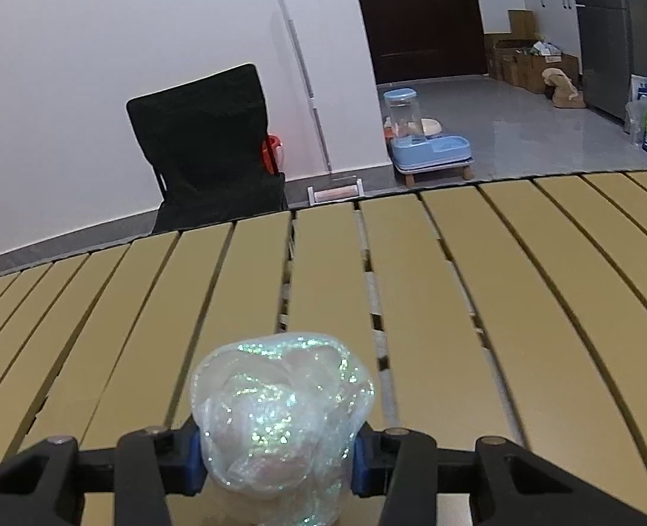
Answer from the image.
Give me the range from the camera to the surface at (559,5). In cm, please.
259.0 centimeters.
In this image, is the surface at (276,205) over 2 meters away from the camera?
No.
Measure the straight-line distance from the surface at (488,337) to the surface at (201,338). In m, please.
0.183 meters.
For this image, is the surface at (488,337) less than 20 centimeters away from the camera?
No.
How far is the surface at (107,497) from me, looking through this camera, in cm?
18.0 centimeters.
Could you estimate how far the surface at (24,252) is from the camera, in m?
1.815 meters.
